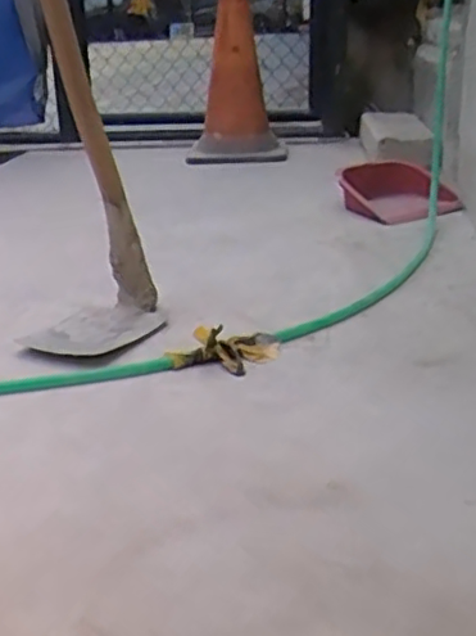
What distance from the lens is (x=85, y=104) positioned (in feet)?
3.757

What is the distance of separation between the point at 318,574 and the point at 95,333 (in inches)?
26.96

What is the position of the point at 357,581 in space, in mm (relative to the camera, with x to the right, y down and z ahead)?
(104, 232, 656)

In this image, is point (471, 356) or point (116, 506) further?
point (471, 356)

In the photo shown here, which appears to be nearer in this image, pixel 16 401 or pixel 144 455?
pixel 144 455

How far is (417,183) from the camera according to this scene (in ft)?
6.179

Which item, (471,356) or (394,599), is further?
(471,356)

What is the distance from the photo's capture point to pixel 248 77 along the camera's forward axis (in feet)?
8.792

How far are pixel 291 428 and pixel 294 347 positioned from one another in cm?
25.0

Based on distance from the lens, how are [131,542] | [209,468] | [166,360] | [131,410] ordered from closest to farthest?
1. [131,542]
2. [209,468]
3. [131,410]
4. [166,360]

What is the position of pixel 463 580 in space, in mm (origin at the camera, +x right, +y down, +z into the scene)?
(197, 230, 658)

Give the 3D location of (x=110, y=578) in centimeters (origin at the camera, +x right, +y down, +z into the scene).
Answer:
(-11.6, 23.8, 66.8)

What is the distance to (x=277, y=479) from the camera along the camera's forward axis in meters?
0.812

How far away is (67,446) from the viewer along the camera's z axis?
2.903ft

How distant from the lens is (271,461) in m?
0.852

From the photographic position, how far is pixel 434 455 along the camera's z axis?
32.92 inches

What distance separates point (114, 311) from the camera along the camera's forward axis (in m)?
1.282

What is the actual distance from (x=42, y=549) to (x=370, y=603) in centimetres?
31.3

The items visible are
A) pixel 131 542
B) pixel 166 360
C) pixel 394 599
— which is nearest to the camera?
pixel 394 599

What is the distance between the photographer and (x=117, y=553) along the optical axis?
0.706 m

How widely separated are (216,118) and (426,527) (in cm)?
230.0

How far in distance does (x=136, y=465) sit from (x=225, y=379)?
0.784 ft

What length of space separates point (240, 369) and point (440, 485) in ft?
1.202
